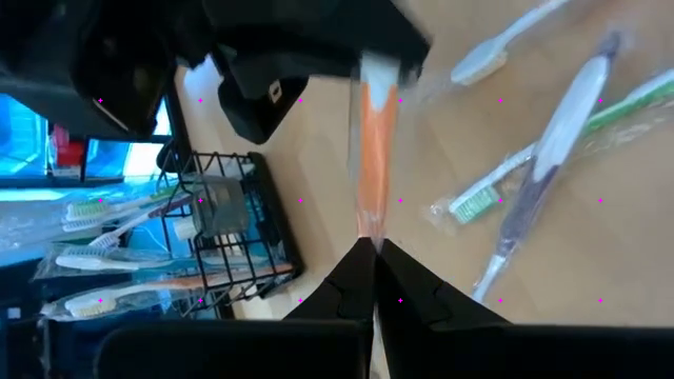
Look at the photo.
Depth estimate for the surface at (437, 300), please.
Approx. 0.066m
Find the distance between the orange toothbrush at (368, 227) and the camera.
Approx. 0.113m
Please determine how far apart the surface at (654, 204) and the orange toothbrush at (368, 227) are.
Approx. 0.137m
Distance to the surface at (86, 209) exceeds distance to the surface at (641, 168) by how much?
Approx. 0.145m
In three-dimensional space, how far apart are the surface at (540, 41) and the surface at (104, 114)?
Approx. 0.211m
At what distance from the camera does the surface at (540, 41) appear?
Approx. 0.184m
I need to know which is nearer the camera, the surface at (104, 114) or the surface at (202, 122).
The surface at (104, 114)
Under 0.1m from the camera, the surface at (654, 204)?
No
